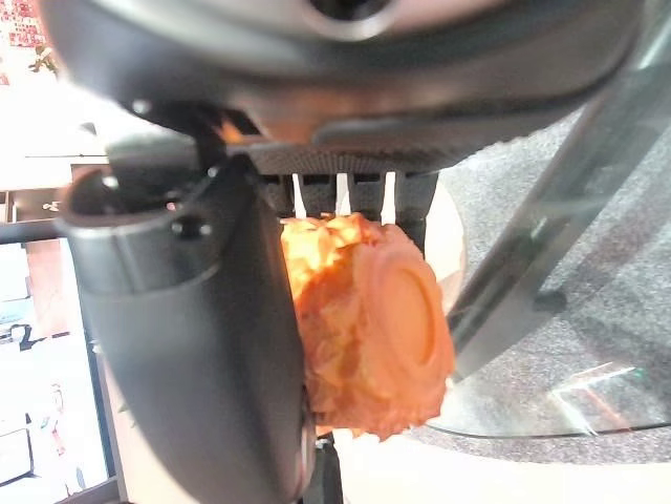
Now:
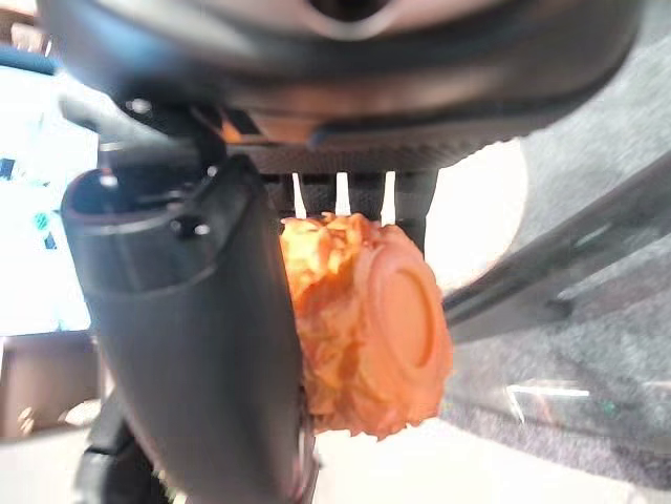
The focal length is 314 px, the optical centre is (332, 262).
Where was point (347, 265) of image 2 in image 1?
moved
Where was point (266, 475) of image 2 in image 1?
on the gripper
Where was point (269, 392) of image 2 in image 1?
on the gripper
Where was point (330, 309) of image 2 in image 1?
moved
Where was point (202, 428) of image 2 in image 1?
on the gripper
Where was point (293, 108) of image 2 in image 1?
on the gripper
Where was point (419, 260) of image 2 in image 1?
on the gripper
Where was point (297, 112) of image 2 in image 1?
on the gripper
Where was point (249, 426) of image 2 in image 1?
on the gripper
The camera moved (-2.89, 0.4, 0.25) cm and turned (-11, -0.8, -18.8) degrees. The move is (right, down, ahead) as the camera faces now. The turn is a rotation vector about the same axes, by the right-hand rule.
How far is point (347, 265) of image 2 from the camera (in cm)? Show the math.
In image 1: it moved, so can't triangulate
Depth by eye ≈ 9.1 cm
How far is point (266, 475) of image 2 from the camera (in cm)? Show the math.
In image 1: it moves with the camera, so can't triangulate
Depth by eye ≈ 6.2 cm
